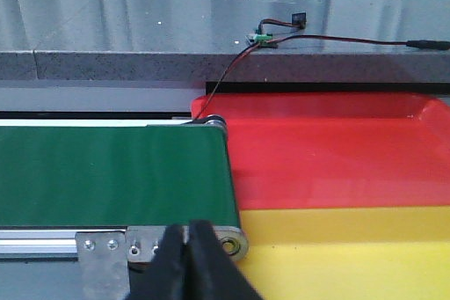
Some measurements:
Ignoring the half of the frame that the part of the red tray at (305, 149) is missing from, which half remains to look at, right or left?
right

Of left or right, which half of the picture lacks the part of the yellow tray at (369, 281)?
left

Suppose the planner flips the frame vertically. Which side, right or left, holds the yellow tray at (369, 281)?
right

